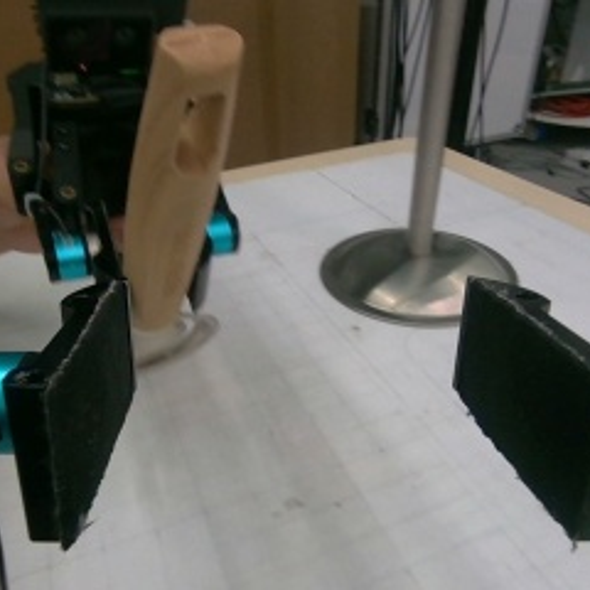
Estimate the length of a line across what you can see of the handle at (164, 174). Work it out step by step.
True span ≈ 2.0 cm
Endpoints: (130, 167), (217, 185)
Apparent span = √((217 − 130)² + (185 − 167)²) = 89 px
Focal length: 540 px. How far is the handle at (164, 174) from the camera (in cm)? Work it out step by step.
Distance from the camera = focal length × true span / apparent span = 540 × 2.0 / 89 = 12.1 cm
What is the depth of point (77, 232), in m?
0.182
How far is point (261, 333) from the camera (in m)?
0.369
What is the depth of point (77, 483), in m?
0.074
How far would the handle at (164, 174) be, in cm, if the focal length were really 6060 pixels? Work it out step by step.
Distance from the camera = focal length × true span / apparent span = 6060 × 2.0 / 89 = 136.2 cm
